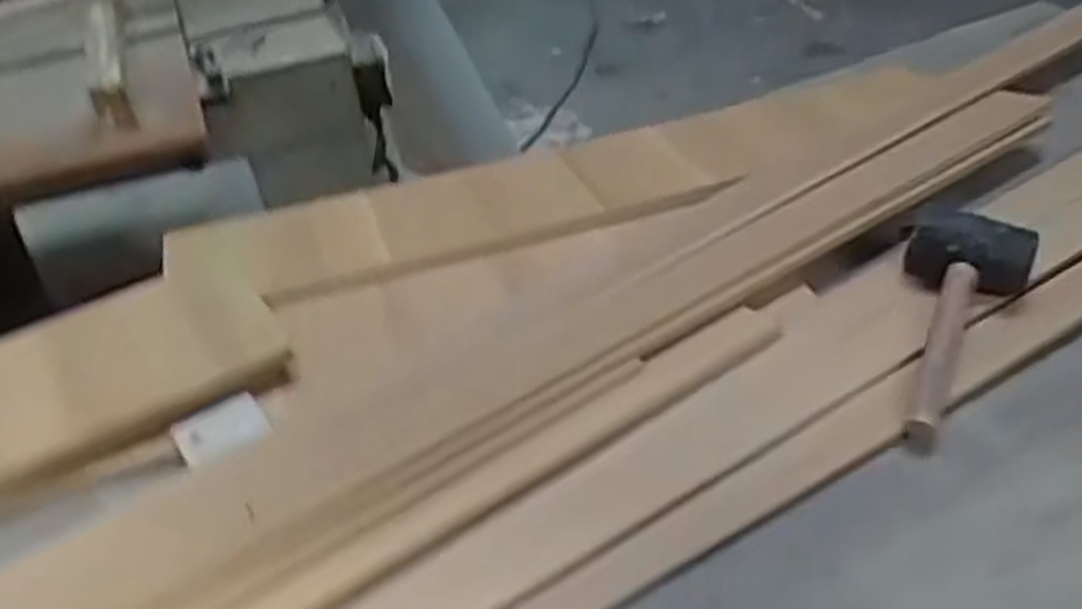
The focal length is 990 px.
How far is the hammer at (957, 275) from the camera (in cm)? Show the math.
Edges: (928, 215), (928, 453)
Physical span parallel to the image plane ≈ 21.4 cm
Apparent span = 453 - 215 = 238 px
Depth = focal length * physical span / apparent span = 990 * 21.4 / 238 = 89.0 cm
